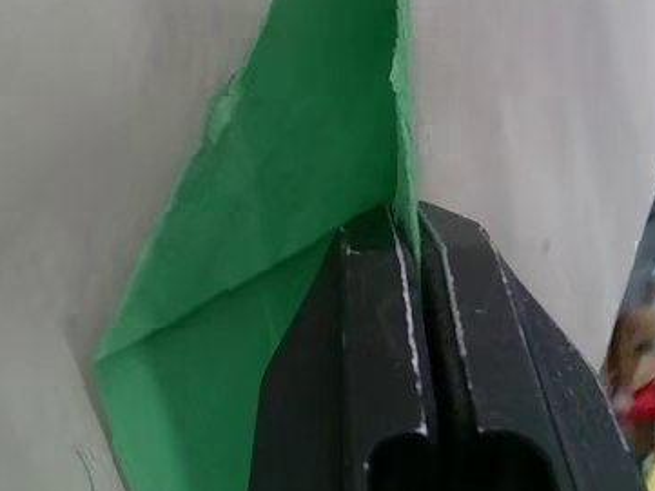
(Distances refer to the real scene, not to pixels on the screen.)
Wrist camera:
distance between pixel (285,383) and pixel (187,48)	6cm.
estimated 3D distance, the paper at (289,165) to pixel (176,2)	3cm.
measured depth of pixel (285,383)	7cm.
estimated depth of the paper at (289,165)	10cm.
distance pixel (180,435) to pixel (48,232)	3cm.
